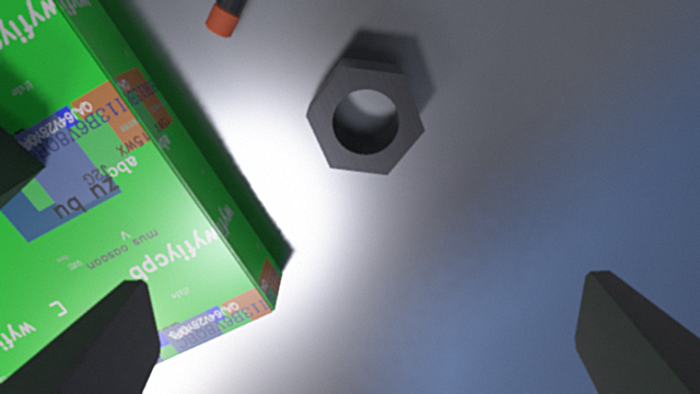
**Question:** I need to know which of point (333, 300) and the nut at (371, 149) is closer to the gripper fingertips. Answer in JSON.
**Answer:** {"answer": "nut at (371, 149)"}

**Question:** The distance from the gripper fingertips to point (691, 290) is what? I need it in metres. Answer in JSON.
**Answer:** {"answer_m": 0.221}

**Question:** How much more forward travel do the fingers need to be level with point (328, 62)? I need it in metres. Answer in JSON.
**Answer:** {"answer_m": 0.134}

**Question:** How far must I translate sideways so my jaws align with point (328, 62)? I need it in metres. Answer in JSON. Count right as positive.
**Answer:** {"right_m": -0.013}

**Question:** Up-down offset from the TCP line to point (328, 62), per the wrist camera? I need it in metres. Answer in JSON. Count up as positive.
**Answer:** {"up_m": 0.018}

